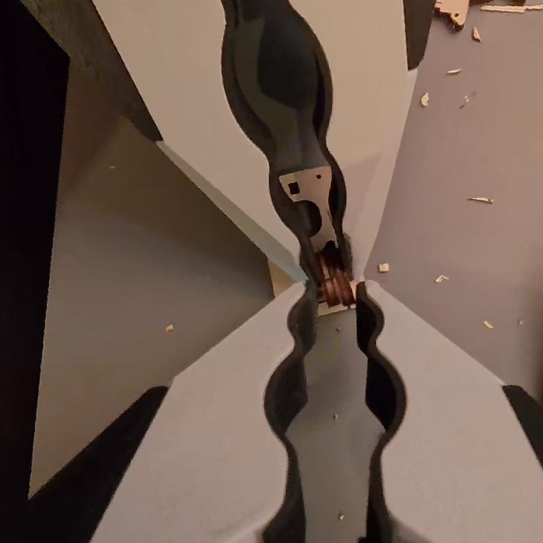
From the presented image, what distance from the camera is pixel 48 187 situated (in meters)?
0.204

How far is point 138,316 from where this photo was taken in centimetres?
18.5

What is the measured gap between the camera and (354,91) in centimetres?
12.6

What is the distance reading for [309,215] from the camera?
0.178 m

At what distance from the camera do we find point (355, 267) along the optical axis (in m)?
0.159

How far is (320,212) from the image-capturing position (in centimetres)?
17.8

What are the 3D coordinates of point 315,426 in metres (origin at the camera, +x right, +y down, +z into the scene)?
(0.016, 0.053, 0.168)

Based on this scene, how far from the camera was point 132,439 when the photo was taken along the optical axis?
84 mm

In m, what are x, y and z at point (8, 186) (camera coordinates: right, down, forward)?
(-0.091, -0.028, 0.204)

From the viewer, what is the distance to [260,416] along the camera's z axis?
0.086m

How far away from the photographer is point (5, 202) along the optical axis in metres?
0.203
